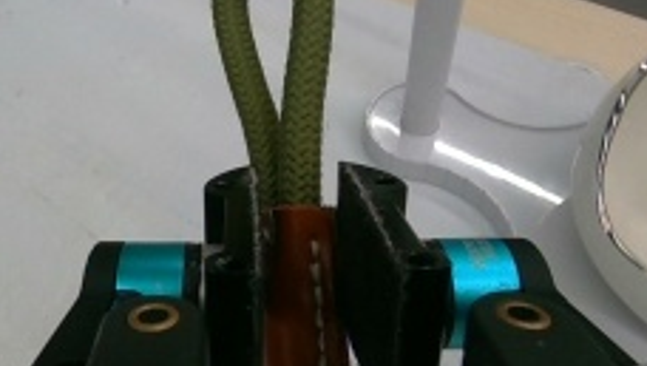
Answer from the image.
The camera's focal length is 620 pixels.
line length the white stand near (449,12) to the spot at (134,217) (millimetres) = 189
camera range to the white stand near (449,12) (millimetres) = 274
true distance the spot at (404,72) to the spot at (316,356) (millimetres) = 305
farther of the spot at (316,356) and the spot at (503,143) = spot at (503,143)
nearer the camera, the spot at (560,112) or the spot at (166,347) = spot at (166,347)
